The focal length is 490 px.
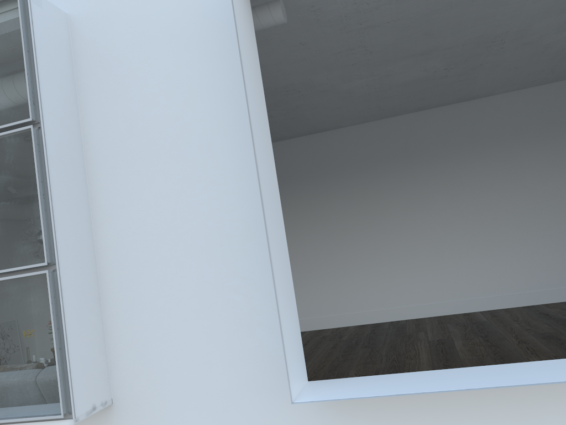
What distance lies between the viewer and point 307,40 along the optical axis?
4613 millimetres

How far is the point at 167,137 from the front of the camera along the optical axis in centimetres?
282

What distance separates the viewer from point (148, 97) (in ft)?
9.40

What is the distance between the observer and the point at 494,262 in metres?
7.43

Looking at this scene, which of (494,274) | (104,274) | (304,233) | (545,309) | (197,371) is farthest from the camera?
(304,233)

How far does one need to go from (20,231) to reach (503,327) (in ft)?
62.9

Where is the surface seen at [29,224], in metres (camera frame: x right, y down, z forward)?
(-9.54, 0.47, 18.46)

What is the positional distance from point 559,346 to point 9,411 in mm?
16707

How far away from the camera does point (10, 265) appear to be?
61.8 feet

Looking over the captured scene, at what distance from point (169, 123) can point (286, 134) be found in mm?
5304

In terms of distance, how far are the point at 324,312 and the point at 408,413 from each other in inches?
224

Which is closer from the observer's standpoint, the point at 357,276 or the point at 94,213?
the point at 94,213

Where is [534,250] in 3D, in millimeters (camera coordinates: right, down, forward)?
(3750, 564, 7301)

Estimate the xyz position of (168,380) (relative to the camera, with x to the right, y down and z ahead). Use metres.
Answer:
(-0.64, 0.94, 2.74)

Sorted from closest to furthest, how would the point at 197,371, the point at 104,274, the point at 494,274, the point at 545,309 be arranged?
the point at 197,371
the point at 104,274
the point at 545,309
the point at 494,274

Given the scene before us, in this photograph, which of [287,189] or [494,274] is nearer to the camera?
[494,274]

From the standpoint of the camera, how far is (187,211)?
2.76 m

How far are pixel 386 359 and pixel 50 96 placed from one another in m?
4.16

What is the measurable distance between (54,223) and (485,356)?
410 cm

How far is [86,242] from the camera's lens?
112 inches

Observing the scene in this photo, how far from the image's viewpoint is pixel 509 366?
7.43 ft

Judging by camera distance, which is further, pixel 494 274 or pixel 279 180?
pixel 279 180

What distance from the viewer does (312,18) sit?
4203mm
